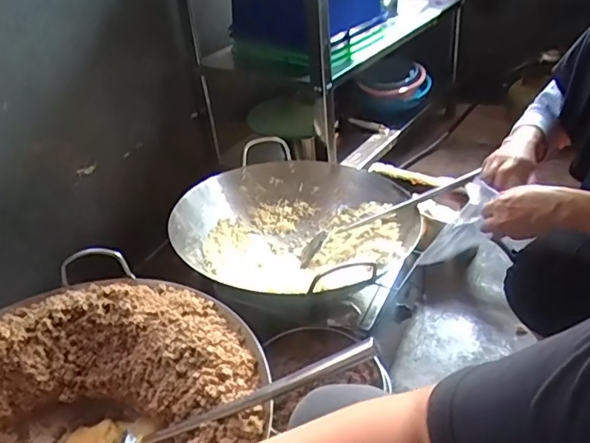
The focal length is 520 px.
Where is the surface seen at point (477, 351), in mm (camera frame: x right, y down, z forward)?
(394, 280, 1117)

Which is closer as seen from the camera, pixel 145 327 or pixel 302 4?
pixel 145 327

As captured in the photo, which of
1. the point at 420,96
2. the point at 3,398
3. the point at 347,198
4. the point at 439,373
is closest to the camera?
the point at 3,398

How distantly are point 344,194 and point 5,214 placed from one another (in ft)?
2.447

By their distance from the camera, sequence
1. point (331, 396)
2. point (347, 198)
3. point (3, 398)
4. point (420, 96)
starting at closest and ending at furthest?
point (331, 396)
point (3, 398)
point (347, 198)
point (420, 96)

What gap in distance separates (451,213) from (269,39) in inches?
25.74

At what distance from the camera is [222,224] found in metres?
1.206

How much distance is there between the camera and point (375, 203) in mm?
1170

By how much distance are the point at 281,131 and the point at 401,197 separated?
473mm

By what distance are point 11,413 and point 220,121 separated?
0.949 metres

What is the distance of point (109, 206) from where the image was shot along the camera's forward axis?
130.5cm

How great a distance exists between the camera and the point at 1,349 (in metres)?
0.829

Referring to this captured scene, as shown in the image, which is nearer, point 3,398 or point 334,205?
point 3,398

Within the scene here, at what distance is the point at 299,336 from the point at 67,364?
1.325ft

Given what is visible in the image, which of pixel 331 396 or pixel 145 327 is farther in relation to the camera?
pixel 145 327

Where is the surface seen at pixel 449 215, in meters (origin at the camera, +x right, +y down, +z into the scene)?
(0.408, -0.015, 1.368)

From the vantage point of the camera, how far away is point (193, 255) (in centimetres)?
106.8

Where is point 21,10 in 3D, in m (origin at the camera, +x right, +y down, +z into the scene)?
(-0.552, -0.426, 1.046)

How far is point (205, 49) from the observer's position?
4.944 ft

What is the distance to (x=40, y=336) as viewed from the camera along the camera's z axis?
84.8cm

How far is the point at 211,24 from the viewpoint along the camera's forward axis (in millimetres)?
1461

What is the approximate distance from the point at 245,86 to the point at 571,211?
3.155 feet

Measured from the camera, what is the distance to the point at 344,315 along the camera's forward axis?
3.299 ft
